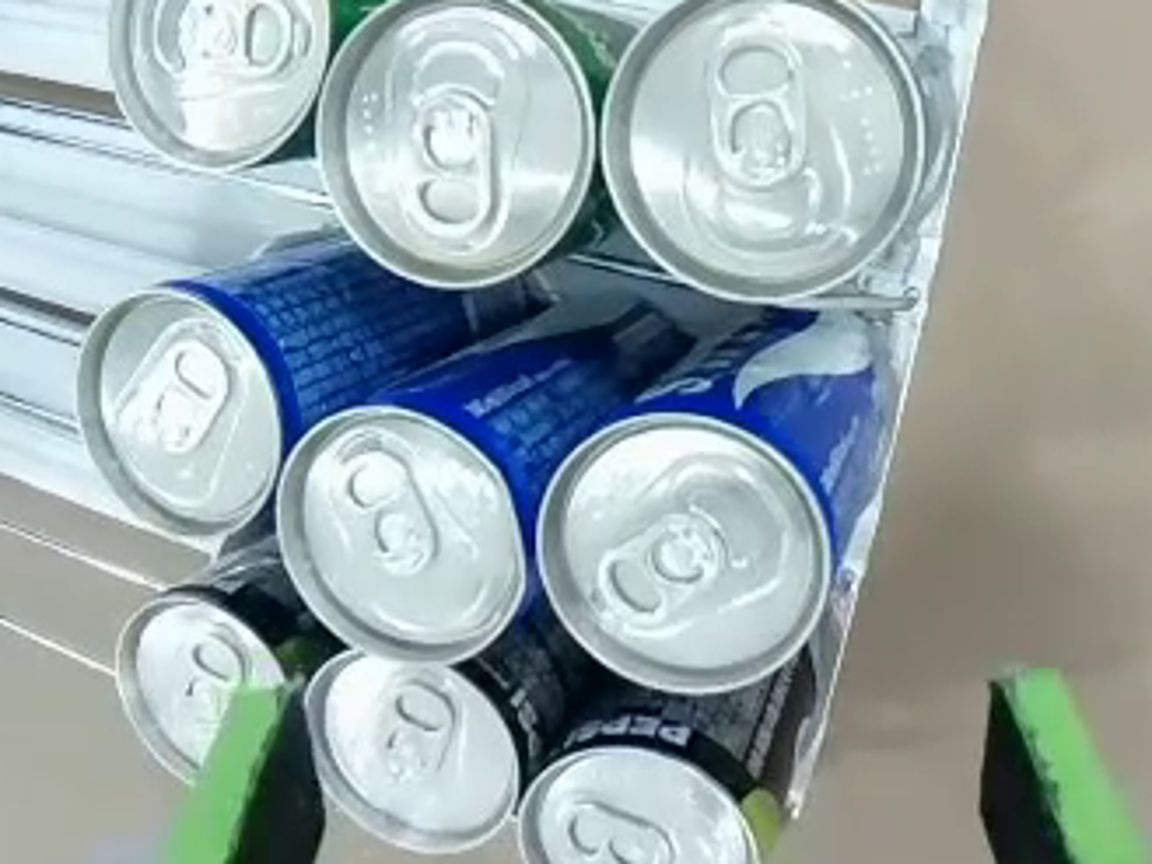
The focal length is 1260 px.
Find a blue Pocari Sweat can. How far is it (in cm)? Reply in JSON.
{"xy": [208, 372], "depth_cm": 23.3}
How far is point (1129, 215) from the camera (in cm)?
31.7
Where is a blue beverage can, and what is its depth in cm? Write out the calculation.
Pixel: (698, 522)
Endpoints: (595, 434), (847, 541)
Size in the image = √((847 - 595)² + (541 - 434)²) = 274 px
Physical size ≈ 4.6 cm
Distance from the camera = focal length · physical size / size in the image = 1260 · 4.6 / 274 = 21.2 cm
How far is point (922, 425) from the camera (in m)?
0.342
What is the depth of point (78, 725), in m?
0.452
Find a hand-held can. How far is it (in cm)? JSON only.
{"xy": [653, 820], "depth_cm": 24.5}
